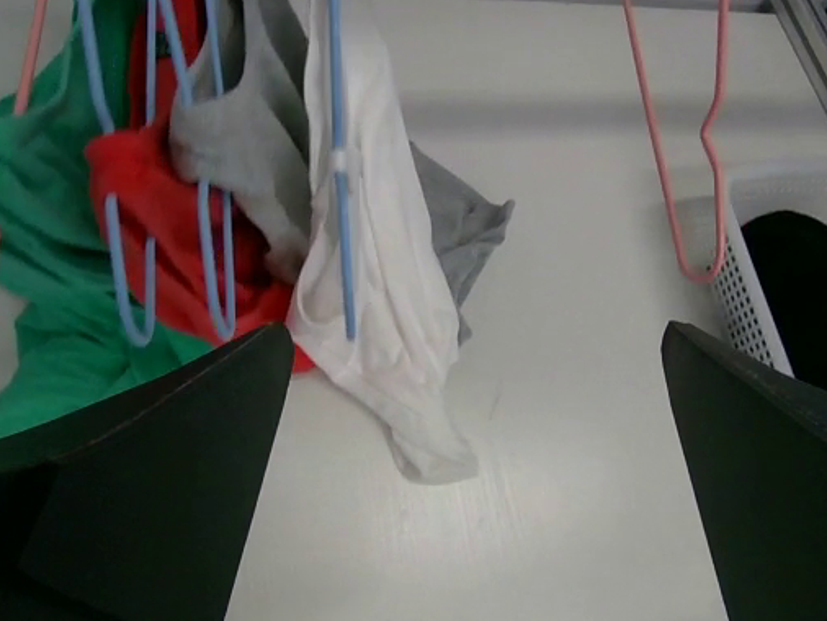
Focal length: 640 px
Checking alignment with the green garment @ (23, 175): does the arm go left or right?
From what I can see, left.
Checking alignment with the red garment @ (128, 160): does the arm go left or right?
From what I can see, left.
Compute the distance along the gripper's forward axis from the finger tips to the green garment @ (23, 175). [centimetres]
Approx. 9.2 cm.
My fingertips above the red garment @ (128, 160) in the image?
No.
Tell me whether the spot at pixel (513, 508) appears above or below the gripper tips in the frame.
The spot at pixel (513, 508) appears below the gripper tips in the frame.
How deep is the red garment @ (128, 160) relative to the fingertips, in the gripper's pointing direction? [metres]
I'd say 0.089 m.
